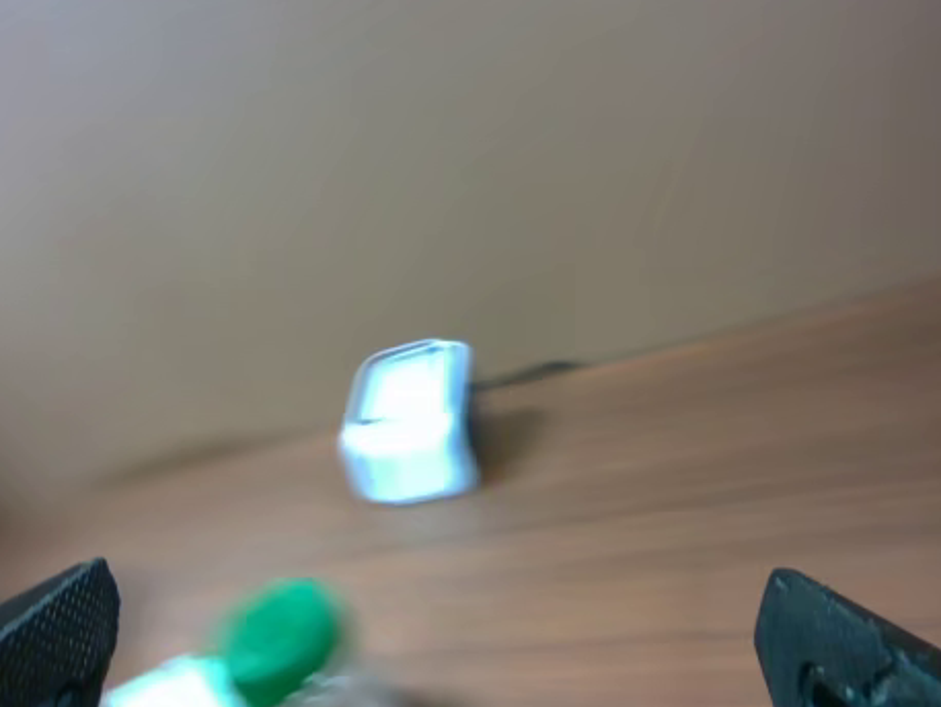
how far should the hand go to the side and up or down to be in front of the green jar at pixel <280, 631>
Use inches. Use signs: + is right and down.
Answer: -2.9, 6.9
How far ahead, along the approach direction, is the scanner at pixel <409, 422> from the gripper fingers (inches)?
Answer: 15.2
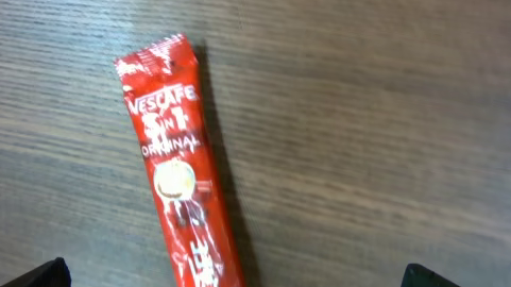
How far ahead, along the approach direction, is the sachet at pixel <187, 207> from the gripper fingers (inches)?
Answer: 1.7
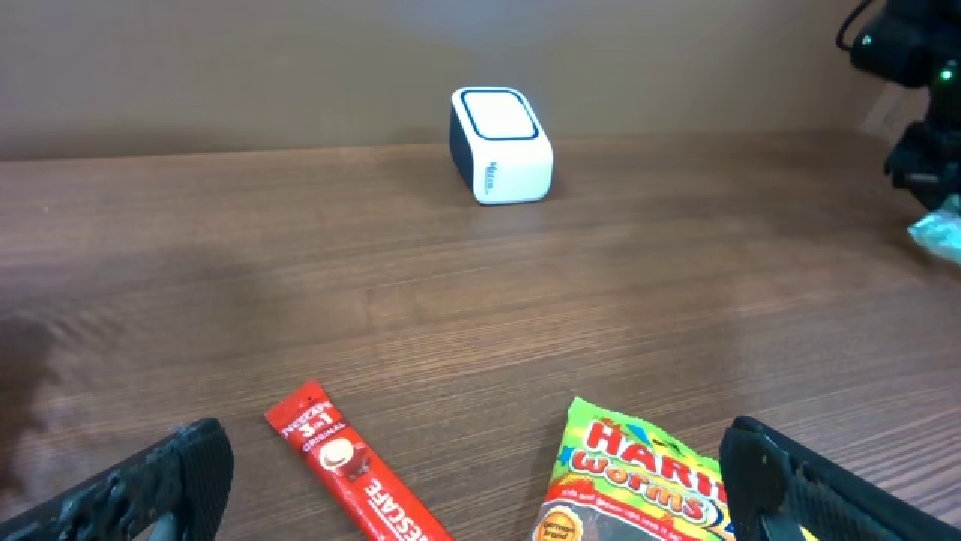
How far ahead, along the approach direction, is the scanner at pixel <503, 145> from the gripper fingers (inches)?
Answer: 16.8
